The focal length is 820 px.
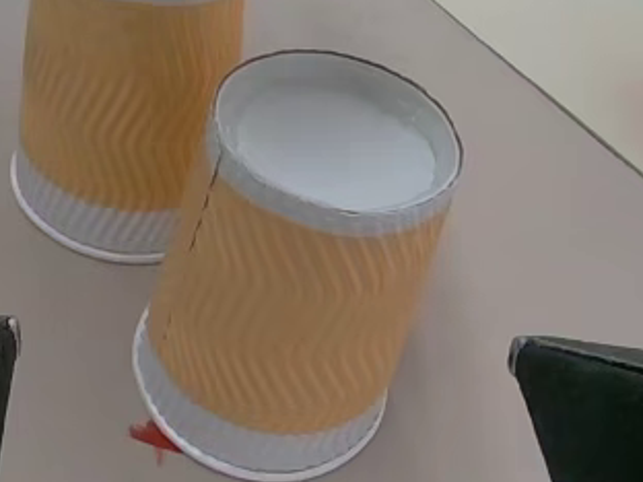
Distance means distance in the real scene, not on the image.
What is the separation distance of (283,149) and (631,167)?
226 millimetres

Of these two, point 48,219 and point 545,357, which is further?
point 48,219

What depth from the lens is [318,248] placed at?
0.17 m

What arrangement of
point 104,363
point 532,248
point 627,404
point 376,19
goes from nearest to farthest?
point 627,404 → point 104,363 → point 532,248 → point 376,19

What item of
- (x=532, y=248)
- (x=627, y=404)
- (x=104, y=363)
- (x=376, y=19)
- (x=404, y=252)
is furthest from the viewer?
(x=376, y=19)

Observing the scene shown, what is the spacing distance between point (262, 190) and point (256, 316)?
3.0 cm

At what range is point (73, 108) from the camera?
214 millimetres

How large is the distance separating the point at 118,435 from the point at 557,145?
0.740 ft

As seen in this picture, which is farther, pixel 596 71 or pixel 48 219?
pixel 596 71

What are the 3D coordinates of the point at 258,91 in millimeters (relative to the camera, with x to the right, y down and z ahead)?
(-14, -32, 180)

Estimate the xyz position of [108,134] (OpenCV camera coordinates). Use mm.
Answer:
(-57, -29, 216)

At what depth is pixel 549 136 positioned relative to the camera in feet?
1.17

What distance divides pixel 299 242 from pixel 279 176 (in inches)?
0.54

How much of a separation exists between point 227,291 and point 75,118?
0.241 feet

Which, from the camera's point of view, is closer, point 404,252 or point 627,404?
point 627,404

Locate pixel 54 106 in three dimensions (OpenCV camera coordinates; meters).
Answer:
(-0.072, -0.037, 0.217)

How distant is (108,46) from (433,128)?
0.08m

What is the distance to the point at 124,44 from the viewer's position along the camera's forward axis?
20.1 centimetres

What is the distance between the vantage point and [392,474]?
0.22 meters

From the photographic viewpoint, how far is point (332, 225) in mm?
164

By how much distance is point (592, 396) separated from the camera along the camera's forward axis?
0.09 meters

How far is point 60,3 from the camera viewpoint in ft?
0.66

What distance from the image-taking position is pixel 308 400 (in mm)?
193
